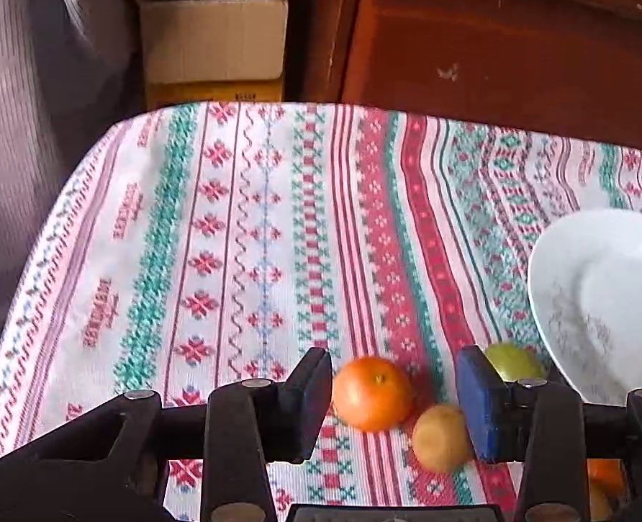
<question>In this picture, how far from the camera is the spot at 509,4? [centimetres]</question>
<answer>29 cm</answer>
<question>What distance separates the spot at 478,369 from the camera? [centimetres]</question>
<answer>12 cm</answer>
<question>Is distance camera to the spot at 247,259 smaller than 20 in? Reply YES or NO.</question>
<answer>YES</answer>
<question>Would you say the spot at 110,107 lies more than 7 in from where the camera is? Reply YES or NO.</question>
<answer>YES</answer>
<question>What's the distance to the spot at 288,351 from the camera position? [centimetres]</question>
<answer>24 cm</answer>
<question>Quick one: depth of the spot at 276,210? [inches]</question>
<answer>12 in</answer>
